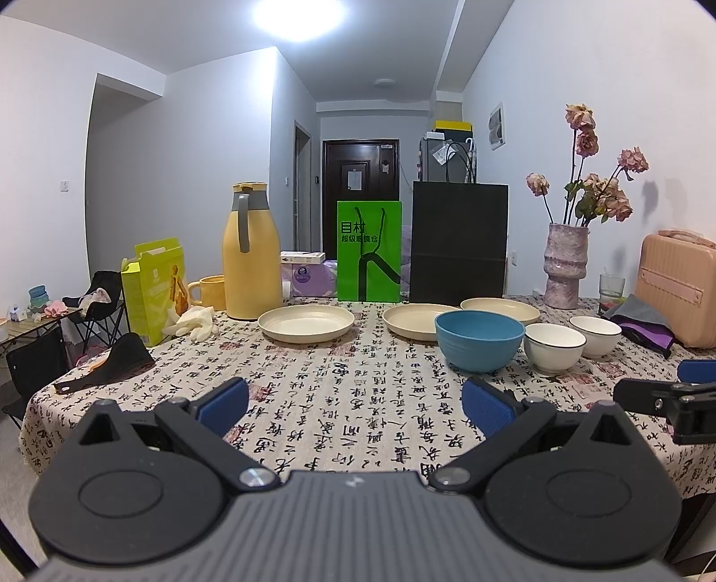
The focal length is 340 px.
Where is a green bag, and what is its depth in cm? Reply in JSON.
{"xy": [369, 231], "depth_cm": 88.8}
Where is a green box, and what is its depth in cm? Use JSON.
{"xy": [152, 277], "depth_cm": 57.9}
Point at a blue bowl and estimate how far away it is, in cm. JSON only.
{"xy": [481, 342], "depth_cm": 45.0}
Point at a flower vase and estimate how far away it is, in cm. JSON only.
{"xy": [565, 253], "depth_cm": 80.5}
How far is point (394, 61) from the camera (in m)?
3.110
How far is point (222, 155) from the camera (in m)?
2.966
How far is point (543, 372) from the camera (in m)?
0.486
